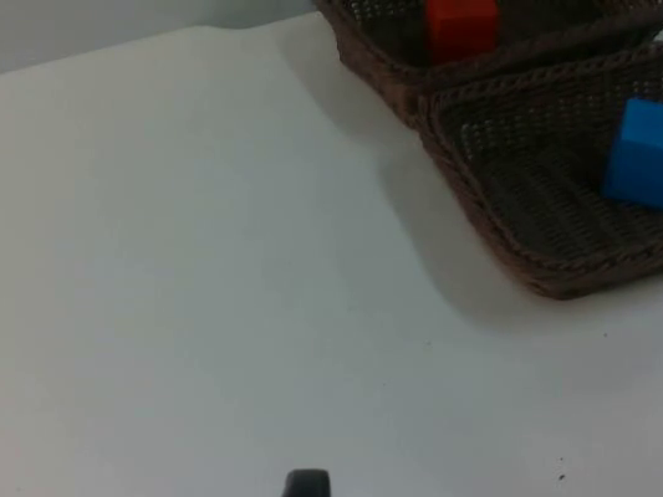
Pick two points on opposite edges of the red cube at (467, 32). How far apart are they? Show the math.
True span ≈ 5.5 cm
Edges: (427, 32), (496, 32)
Span in the image = 496 − 427 = 69 px
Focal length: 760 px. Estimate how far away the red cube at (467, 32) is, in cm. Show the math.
Distance = focal length × true span / span in the image = 760 × 5.5 / 69 = 60.6 cm
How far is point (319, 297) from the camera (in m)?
0.521
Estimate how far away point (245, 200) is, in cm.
58.7
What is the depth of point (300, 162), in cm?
61.3
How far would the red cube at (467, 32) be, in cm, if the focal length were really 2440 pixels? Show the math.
Distance = focal length × true span / span in the image = 2440 × 5.5 / 69 = 194.5 cm
